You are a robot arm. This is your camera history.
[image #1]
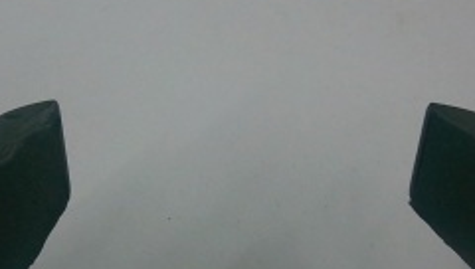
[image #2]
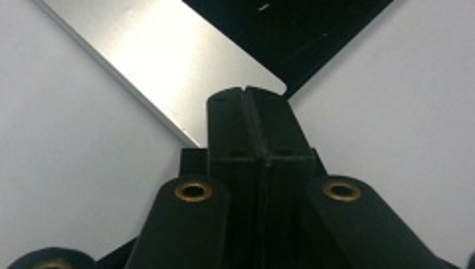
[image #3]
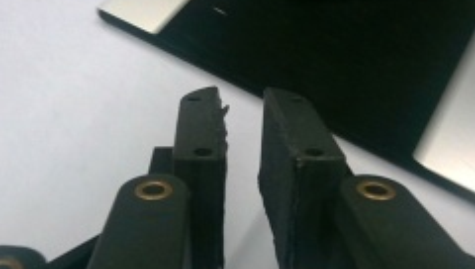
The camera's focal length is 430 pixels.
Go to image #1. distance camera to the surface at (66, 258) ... 0.14 meters
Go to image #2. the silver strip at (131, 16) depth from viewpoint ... 0.13 meters
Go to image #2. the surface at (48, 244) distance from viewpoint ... 0.10 meters
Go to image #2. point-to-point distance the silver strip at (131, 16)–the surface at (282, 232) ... 0.08 meters
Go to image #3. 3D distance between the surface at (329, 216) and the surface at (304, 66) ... 0.09 meters
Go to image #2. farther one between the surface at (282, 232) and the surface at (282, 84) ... The surface at (282, 84)
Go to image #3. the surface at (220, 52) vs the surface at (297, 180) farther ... The surface at (220, 52)
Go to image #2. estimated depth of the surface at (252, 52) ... 0.12 meters
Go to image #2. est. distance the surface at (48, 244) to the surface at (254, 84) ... 0.06 meters
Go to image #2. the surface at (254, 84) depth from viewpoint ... 0.11 meters
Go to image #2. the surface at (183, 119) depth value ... 0.11 meters
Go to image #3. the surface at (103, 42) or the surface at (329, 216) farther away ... The surface at (103, 42)
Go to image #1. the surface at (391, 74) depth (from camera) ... 0.19 meters
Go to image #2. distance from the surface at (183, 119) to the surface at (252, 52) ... 0.03 meters
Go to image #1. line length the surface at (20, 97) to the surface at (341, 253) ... 0.15 meters
